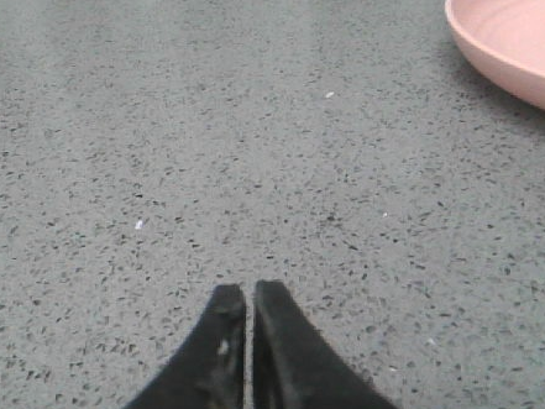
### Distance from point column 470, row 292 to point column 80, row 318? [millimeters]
roughly 117 mm

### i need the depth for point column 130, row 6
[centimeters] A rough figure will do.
roughly 43 cm

